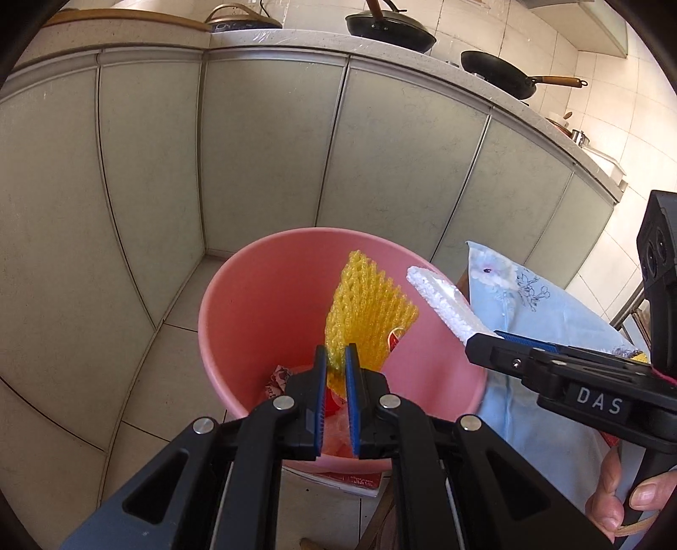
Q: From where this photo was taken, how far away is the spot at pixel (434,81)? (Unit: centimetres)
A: About 46.1 centimetres.
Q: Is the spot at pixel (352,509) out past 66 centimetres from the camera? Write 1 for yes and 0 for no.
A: 0
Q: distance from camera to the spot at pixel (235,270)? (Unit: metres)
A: The depth is 0.202 metres.
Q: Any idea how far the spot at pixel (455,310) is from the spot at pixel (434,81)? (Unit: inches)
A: That's roughly 24.6 inches.
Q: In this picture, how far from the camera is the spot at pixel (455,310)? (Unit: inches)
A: 6.5 inches from the camera.
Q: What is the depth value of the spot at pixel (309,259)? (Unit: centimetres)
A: I'd estimate 26.9 centimetres.
